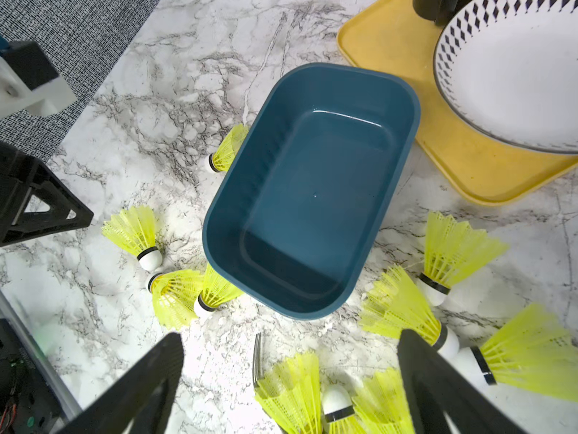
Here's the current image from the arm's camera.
Q: Estimate the distance from the camera to the spot at pixel (280,191).
Options: 3.3 centimetres | 31.4 centimetres | 14.8 centimetres | 7.0 centimetres
A: 31.4 centimetres
Q: Let me know the depth of the spot at pixel (186,71).
Options: 44.4 centimetres | 84.8 centimetres | 161.8 centimetres | 308.8 centimetres
A: 44.4 centimetres
Q: Camera-wise, the spot at pixel (215,32) or the spot at pixel (494,52), which is closer?
Options: the spot at pixel (494,52) | the spot at pixel (215,32)
A: the spot at pixel (494,52)
Q: Find the distance between the spot at pixel (404,24) and the camera.
Options: 71.5 centimetres | 324.0 centimetres | 152.2 centimetres | 33.6 centimetres
A: 33.6 centimetres
